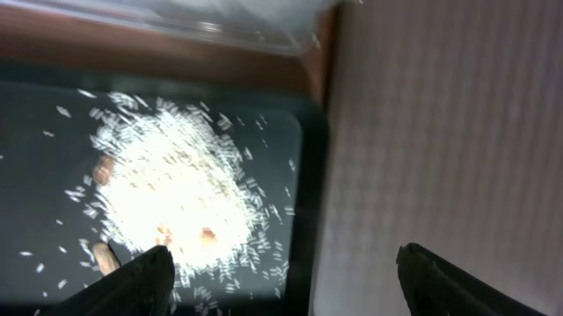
The horizontal offset in the image from the tool tip to the black tray at (x=38, y=87) is 164 mm to the left.
Along where the gripper points, the separation between its tips and the black tray at (x=38, y=87) is 120 mm.
In the wrist view, the vertical jog that puts the tool tip in line with the black tray at (x=38, y=87) is 32 mm up.
